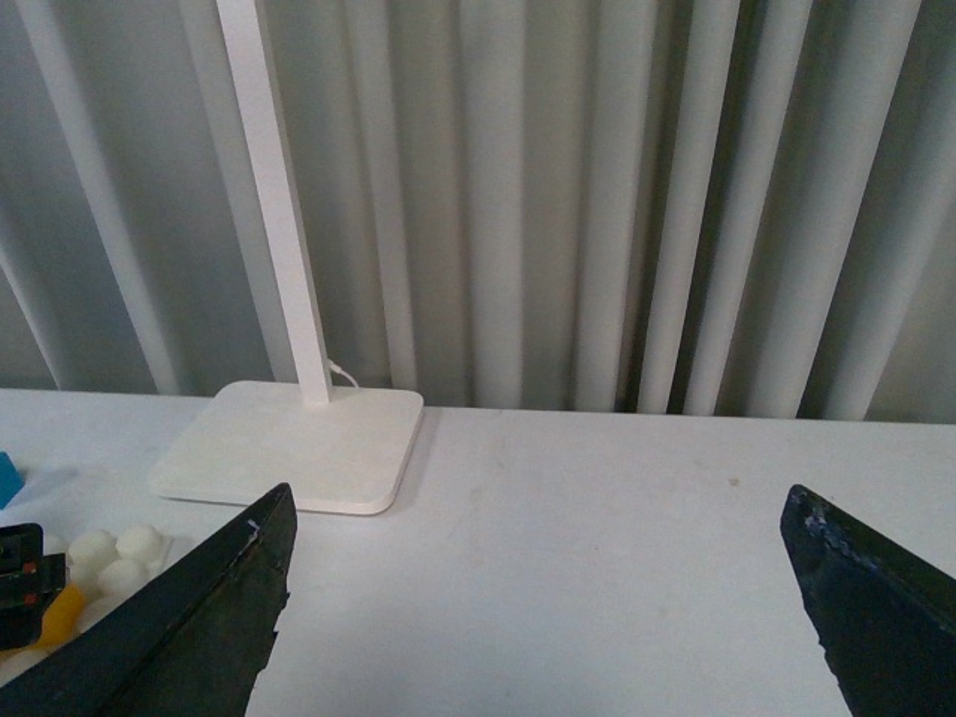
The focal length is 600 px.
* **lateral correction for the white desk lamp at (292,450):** Left.
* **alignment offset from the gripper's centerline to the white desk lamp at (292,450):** Left by 6.7in, down by 9.9in.
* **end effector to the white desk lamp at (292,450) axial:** 13.1in.
